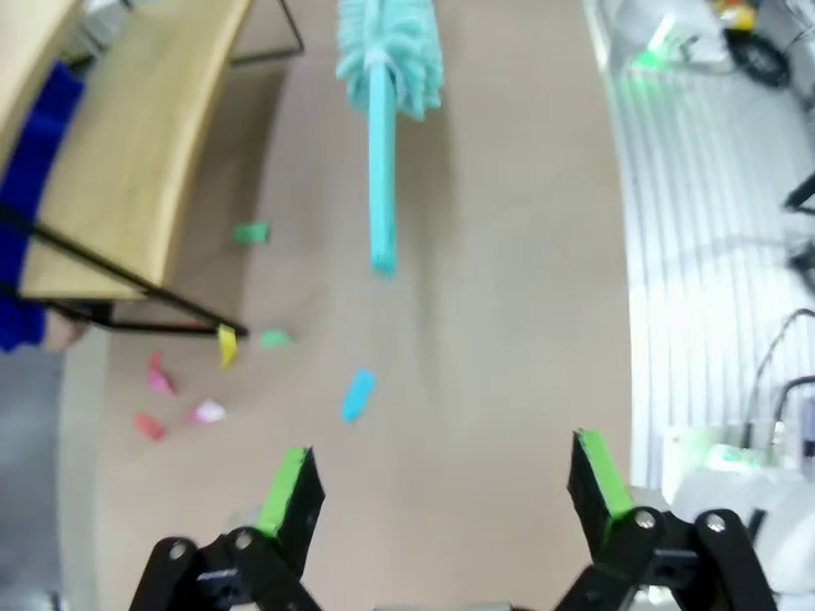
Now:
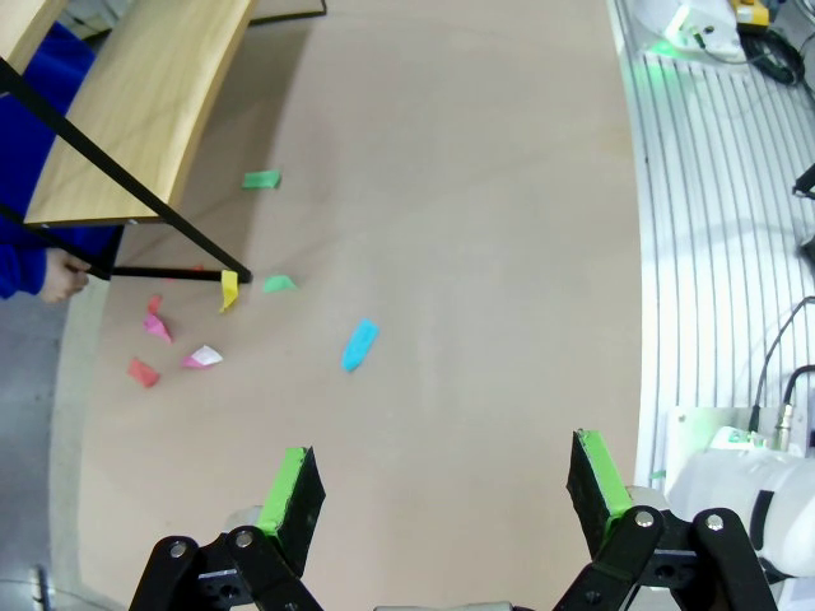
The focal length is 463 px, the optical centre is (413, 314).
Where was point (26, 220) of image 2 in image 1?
[20, 294]
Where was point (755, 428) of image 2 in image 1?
[748, 444]
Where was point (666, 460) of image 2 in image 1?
[662, 479]
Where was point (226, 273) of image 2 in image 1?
[222, 329]
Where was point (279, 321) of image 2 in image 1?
[278, 375]
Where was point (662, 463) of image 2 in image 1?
[658, 482]
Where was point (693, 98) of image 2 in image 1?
[679, 111]
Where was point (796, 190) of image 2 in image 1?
[788, 205]
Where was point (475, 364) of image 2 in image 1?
[469, 410]
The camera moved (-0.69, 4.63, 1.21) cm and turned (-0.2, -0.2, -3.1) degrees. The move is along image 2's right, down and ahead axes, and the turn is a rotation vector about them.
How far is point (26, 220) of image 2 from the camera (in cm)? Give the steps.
Match in image 1: (20, 294)
Lens distortion: too large to triangulate
Depth by eye ≈ 32.9 cm
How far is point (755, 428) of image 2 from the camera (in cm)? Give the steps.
Match in image 1: (748, 444)
Lens distortion: too large to triangulate
Depth by eye ≈ 44.7 cm
